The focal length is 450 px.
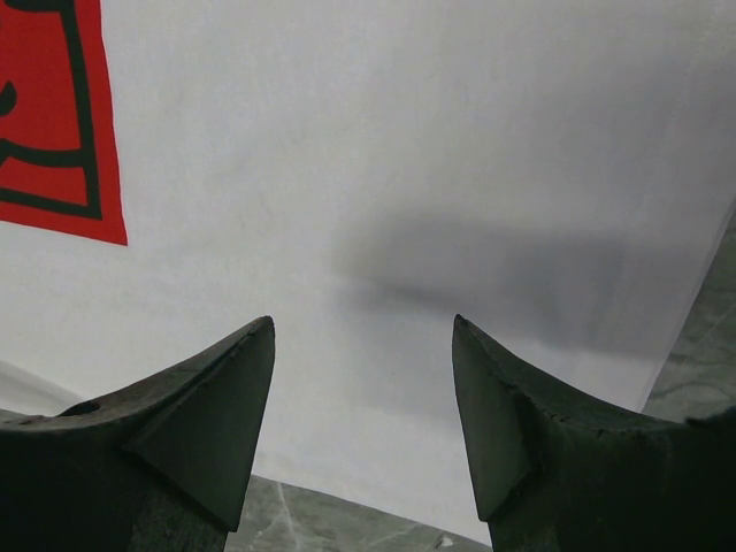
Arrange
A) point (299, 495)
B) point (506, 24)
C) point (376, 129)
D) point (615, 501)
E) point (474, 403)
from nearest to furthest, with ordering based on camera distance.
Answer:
point (615, 501) < point (474, 403) < point (506, 24) < point (376, 129) < point (299, 495)

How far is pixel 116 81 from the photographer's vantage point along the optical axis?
0.170 m

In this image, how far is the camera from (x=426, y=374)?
0.192 m

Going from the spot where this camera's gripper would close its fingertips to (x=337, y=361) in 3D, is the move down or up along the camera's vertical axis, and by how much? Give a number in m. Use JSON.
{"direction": "down", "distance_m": 0.020}

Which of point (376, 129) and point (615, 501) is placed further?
point (376, 129)

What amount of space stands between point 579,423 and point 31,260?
249 millimetres

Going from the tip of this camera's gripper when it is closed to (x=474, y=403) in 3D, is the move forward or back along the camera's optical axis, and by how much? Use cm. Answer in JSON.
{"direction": "back", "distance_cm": 3.7}

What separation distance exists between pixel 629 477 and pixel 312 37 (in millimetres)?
151

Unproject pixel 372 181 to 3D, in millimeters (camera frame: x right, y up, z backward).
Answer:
(-2, 34, -164)

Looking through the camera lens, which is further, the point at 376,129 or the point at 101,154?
the point at 101,154

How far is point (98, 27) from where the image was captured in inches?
6.42

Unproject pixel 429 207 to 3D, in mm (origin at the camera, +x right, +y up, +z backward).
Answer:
(19, 24, -164)

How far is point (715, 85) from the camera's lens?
0.429 feet

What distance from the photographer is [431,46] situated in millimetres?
143

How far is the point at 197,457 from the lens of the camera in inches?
3.41

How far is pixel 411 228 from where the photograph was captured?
0.168 meters

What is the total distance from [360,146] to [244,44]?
0.173 feet

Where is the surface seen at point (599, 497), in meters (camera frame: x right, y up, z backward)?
(0.027, -0.027, -0.055)

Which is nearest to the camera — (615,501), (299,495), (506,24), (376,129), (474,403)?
(615,501)

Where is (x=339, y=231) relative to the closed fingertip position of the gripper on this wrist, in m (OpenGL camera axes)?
(-0.009, 0.035, -0.026)

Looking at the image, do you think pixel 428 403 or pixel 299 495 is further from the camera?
pixel 299 495

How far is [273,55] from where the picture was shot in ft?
0.505

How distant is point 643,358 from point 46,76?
25.5cm

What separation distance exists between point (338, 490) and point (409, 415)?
0.219 ft

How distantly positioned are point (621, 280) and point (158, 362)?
0.692 ft

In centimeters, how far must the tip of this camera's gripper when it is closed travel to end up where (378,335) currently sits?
4.2

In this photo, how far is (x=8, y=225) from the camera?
0.689ft
